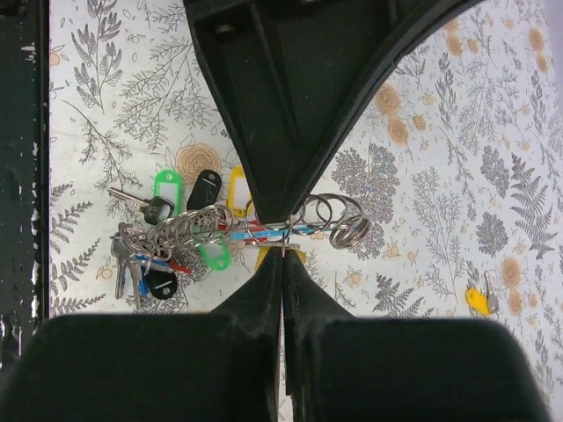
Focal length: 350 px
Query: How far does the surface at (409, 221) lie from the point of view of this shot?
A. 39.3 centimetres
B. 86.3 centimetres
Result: A
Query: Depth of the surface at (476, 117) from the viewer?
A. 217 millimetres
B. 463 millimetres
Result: B
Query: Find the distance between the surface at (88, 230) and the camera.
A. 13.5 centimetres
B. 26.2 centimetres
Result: B
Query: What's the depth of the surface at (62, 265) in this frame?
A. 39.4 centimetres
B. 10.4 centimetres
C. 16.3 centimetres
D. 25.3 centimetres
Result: D
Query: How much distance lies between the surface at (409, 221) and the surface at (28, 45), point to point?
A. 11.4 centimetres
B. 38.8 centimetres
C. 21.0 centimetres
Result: B
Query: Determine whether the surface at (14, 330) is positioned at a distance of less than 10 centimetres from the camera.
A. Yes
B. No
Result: B
